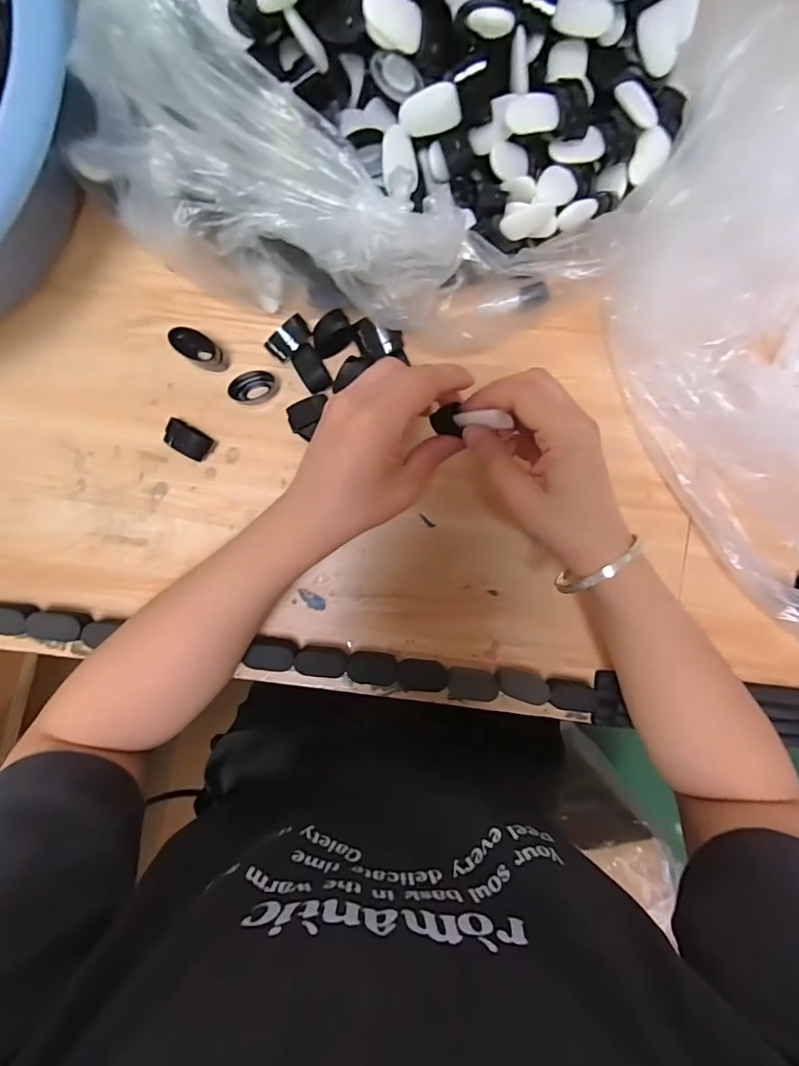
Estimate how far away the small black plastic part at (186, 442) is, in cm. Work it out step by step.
Opposite edges: (166, 425), (213, 451)
True span ~ 4.0 cm
Span in the image = sqrt((213 - 166)**2 + (451 - 425)**2) = 54 px
Focal length ~ 460 px
Distance from the camera = focal length * true span / span in the image = 460 * 4.0 / 54 = 34.1 cm
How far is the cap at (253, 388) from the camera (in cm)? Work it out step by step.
Opposite edges: (227, 393), (278, 381)
True span ~ 3.8 cm
Span in the image = sqrt((278 - 227)**2 + (393 - 381)**2) = 52 px
Distance from the camera = focal length * true span / span in the image = 460 * 3.8 / 52 = 33.6 cm
